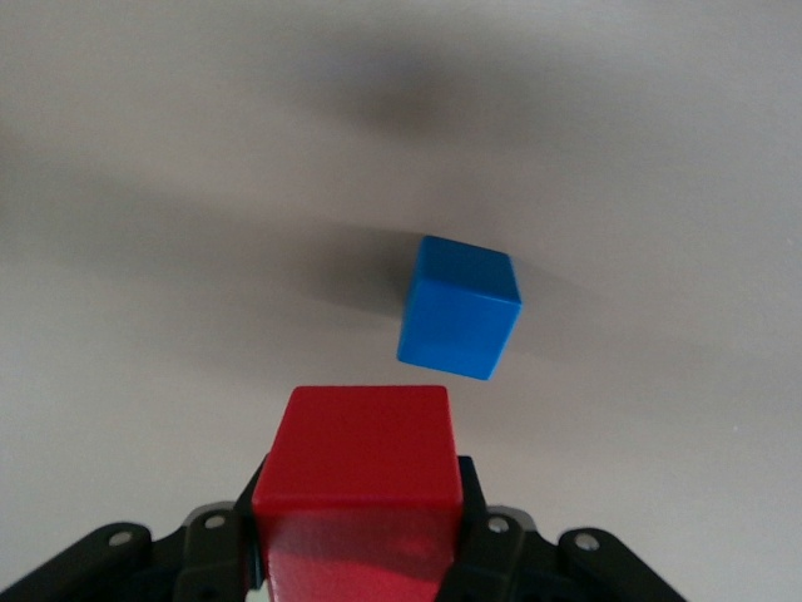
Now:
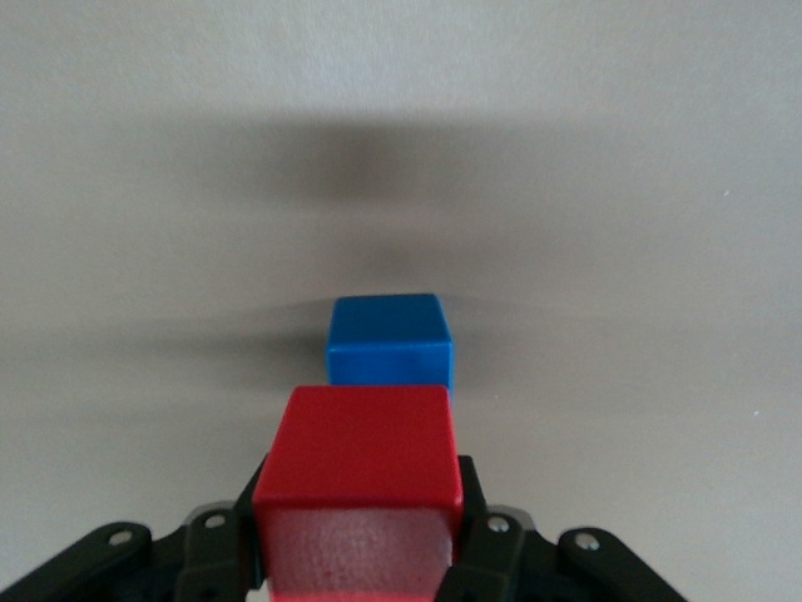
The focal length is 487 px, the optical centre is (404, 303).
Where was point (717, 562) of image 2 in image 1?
[653, 532]
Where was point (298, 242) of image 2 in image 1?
[407, 178]
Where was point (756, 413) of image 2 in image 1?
[735, 427]
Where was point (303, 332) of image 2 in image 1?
[385, 255]
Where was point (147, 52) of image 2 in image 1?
out of view
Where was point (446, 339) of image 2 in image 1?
[516, 299]
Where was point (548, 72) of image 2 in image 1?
[679, 90]
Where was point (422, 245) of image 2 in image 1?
[513, 210]
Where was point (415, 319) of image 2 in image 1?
[490, 273]
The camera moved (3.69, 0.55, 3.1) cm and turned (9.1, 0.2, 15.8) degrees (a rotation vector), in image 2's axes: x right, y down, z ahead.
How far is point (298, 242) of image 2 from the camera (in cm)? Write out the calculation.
In image 1: (407, 178)
Lens distortion: small
With the camera's turn undone = (407, 178) rotated by (-9.1, -0.2, -15.8) degrees = (382, 261)
Parallax in x = 382 - 298 = 84 px
Pixels from centre = 382 - 404 = -22 px
Depth = (focal length * move right - pixels from centre * move ahead) / parallax = (487 * 3.69 - (-22) * 3.1) / 84 = (1797.03 - (-68.2)) / 84 = 1865.23 / 84 = 22.2 cm
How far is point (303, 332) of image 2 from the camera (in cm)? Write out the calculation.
In image 1: (385, 255)
Lens distortion: small
With the camera's turn undone = (385, 255) rotated by (-9.1, -0.2, -15.8) degrees = (382, 339)
Parallax in x = 382 - 303 = 79 px
Pixels from centre = 382 - 404 = -22 px
Depth = (focal length * move right - pixels from centre * move ahead) / parallax = (487 * 3.69 - (-22) * 3.1) / 79 = (1797.03 - (-68.2)) / 79 = 1865.23 / 79 = 23.6 cm
